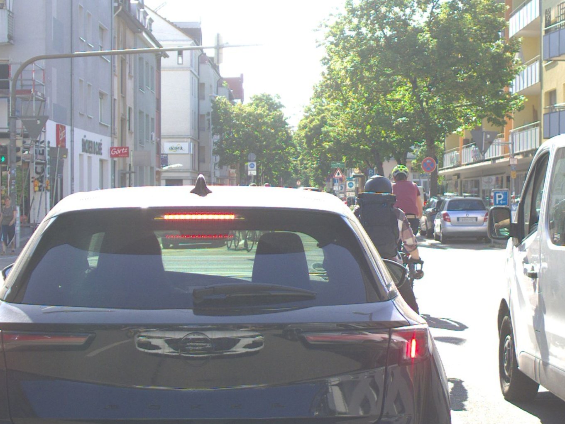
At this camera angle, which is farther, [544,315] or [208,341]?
[544,315]

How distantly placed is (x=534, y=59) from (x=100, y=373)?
6234cm

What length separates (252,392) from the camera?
4.51m

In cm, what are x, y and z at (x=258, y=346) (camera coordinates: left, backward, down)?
(8, -447, 42)

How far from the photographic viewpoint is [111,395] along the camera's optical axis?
4.48 m

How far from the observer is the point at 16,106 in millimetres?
45727

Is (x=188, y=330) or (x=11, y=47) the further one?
(x=11, y=47)

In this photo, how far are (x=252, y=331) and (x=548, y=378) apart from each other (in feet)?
16.1

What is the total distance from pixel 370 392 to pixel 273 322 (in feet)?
1.28

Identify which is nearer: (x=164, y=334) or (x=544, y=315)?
(x=164, y=334)

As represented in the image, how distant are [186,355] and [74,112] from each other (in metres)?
45.9

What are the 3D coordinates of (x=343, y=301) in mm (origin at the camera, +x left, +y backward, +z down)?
(-203, -4777, 298)

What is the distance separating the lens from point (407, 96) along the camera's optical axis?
6062 cm

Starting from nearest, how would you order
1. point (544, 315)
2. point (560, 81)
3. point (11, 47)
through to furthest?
point (544, 315) < point (11, 47) < point (560, 81)

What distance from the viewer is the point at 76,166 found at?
51.4 m

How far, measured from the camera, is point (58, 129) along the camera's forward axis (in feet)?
154

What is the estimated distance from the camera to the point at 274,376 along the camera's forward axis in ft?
14.4

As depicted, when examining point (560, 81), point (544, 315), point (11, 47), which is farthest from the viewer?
point (560, 81)

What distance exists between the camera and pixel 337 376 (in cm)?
455

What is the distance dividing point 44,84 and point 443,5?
1825 cm

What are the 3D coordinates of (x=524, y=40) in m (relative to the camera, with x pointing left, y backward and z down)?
(-9.76, -57.34, -6.89)

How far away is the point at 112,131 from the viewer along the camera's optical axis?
59512mm

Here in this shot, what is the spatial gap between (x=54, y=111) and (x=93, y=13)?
915 centimetres
